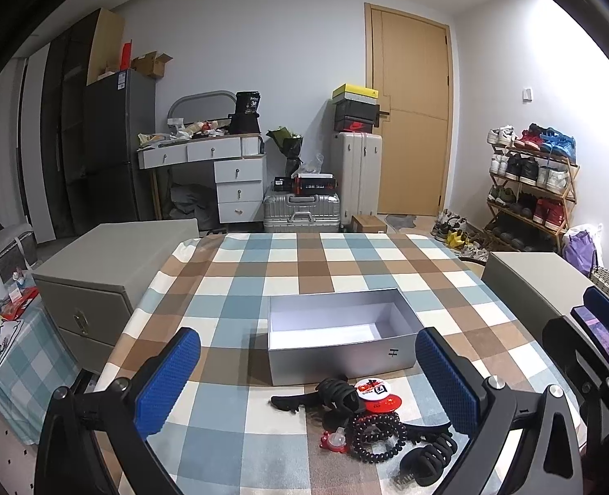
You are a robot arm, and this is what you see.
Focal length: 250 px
Work out whether point [138, 235] or the door located at [410, 110] is the more distant one. The door located at [410, 110] is further.
Work out whether point [392, 331] or point [464, 180] is the more distant one. Point [464, 180] is further.
Work out whether point [238, 322] or point [202, 110] is the more distant one. Point [202, 110] is further.
Work out whether point [195, 422] or point [169, 88] is the more distant one. Point [169, 88] is further.
Kindly provide the distance between the door located at [410, 110] and point [195, 422]. About 2490 mm.
